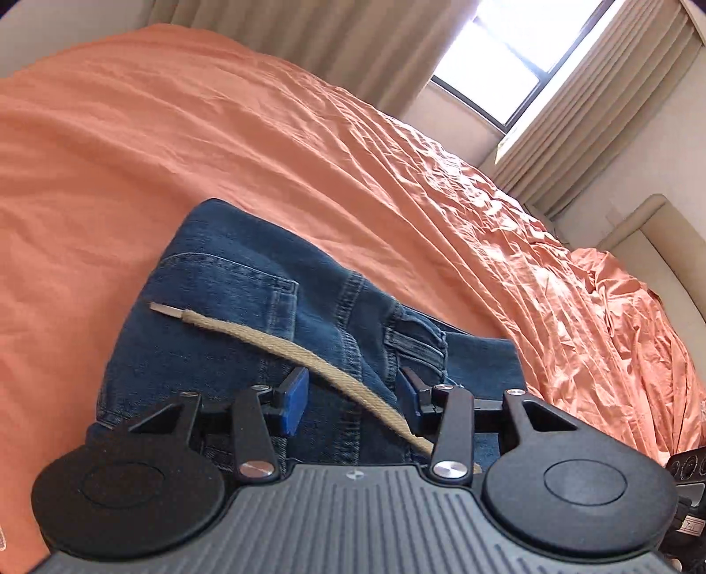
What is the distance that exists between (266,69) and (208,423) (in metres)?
0.885

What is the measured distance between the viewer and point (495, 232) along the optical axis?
67.4 centimetres

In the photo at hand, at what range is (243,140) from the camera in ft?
1.270

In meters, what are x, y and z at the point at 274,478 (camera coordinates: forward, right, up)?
(0.059, -0.016, -0.037)

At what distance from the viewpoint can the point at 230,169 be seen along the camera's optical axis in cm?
32.8

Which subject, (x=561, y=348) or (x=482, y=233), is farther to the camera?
(x=482, y=233)

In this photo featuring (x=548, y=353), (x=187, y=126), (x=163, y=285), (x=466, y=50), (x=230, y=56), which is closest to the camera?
(x=163, y=285)

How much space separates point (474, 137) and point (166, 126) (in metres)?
1.717

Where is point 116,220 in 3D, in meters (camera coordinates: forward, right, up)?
(0.218, -0.200, 0.063)

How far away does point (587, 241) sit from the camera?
58.95 inches

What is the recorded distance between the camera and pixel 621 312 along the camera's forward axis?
0.806 meters

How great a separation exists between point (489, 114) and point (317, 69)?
0.968 meters

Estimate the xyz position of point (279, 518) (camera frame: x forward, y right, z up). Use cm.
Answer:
(4.7, -1.3, -3.9)

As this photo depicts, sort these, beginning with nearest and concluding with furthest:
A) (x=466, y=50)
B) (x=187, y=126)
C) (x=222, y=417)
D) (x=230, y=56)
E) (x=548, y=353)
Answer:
(x=222, y=417), (x=187, y=126), (x=548, y=353), (x=230, y=56), (x=466, y=50)

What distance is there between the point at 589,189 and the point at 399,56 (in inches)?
56.51

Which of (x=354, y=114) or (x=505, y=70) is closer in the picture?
(x=354, y=114)

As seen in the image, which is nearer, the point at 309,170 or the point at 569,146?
the point at 309,170

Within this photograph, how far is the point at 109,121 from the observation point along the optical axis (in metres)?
0.282

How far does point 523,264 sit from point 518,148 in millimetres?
1265

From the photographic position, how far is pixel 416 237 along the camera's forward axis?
16.98 inches

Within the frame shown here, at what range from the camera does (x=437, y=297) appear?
40.6 cm

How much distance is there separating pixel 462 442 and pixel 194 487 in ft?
0.199

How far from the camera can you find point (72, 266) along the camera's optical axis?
0.176 meters
